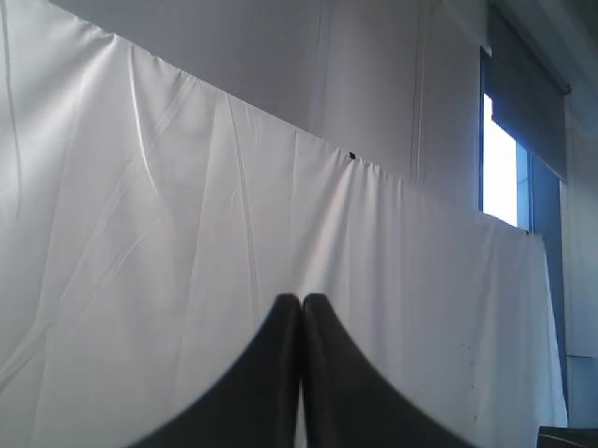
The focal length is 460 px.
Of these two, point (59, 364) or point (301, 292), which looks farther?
point (301, 292)

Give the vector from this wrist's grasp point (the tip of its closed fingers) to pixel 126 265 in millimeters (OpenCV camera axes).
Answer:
(-334, 90, 777)

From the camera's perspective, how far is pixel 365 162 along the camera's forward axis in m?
1.405

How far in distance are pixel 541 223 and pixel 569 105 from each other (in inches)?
46.30

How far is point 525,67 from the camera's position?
343.1 centimetres

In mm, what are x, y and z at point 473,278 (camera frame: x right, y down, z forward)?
(673, 290, 1775)

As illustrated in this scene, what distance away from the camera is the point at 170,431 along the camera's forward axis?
61mm

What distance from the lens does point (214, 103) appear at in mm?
1079

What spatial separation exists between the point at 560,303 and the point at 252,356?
3855 millimetres

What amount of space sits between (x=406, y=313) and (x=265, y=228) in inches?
24.04

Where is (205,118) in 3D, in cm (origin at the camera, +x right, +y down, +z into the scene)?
(-21.3, -19.5, 105.7)

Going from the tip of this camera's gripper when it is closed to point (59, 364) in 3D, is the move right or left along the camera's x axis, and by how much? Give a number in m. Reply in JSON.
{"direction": "left", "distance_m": 0.411}

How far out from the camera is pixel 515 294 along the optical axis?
6.583 feet

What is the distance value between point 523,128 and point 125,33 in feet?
9.554

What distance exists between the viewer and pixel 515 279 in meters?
2.021

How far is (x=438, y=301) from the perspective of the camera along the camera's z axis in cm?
159.9

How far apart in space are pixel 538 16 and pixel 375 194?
2812mm

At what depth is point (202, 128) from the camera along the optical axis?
3.439 feet

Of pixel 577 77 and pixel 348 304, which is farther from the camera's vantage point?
pixel 577 77

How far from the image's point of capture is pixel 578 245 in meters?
3.453

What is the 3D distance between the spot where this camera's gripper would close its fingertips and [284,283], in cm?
105.4

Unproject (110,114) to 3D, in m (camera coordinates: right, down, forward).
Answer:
(-0.367, -0.174, 0.909)

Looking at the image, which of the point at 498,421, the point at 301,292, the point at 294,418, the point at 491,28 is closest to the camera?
the point at 294,418

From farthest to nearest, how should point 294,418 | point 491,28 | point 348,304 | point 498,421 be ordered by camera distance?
point 491,28 → point 498,421 → point 348,304 → point 294,418

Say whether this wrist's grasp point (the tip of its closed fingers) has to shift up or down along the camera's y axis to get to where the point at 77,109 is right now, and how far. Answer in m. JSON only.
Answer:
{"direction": "up", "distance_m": 0.206}

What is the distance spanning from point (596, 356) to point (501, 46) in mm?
2196
